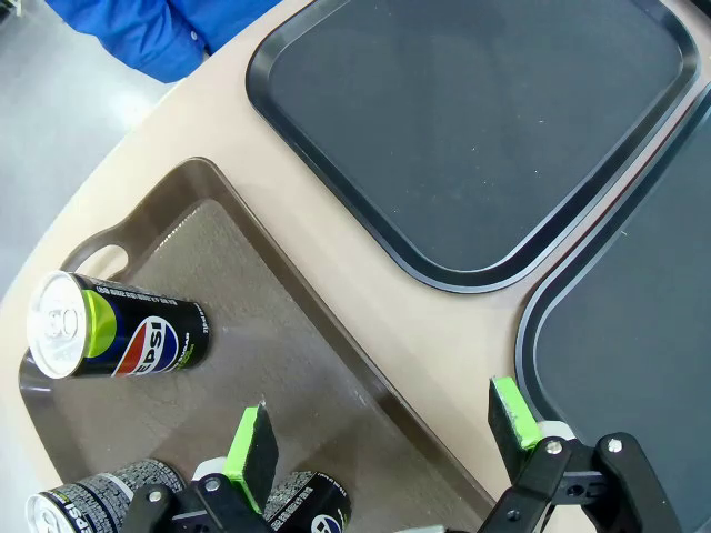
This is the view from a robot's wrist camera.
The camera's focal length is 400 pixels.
Which lies at a shorter distance from the camera: the Pepsi can seen at (122, 335) or the brown tray seen at (267, 300)?
That's the Pepsi can.

is the spot at pixel (291, 410) further away than 11 centimeters from cam
yes

Could you estimate how far the spot at pixel (260, 157) is from the camera?
The depth is 27.6 centimeters.

How far is the spot at pixel (472, 18) away from the Pepsi can seen at (122, 335)?
About 32.1 centimeters, straight-line.

I'd like the distance from the camera to the spot at pixel (520, 167).
About 24.2 centimeters.

How far would I have to move to get from the brown tray seen at (267, 300) to the spot at pixel (260, 157) in a straight line?
It's about 10.3 centimeters.

Checking: how far is the spot at pixel (558, 478) from my camera right now?
It's roughly 7.5 centimeters from the lens.

